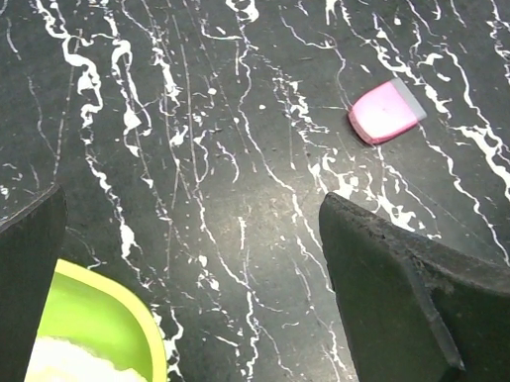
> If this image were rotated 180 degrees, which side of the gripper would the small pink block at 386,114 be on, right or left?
left
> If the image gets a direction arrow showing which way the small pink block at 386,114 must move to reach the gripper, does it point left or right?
left
